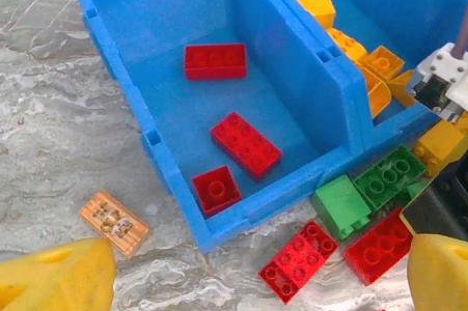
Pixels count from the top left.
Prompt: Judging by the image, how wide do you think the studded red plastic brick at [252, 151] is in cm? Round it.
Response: About 3 centimetres.

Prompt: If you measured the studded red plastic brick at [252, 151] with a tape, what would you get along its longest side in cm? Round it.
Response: It's 7 centimetres long.

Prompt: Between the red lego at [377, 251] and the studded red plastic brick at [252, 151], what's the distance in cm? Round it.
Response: Best guess: 13 centimetres.

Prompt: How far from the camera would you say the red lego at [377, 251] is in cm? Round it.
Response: Roughly 33 centimetres.

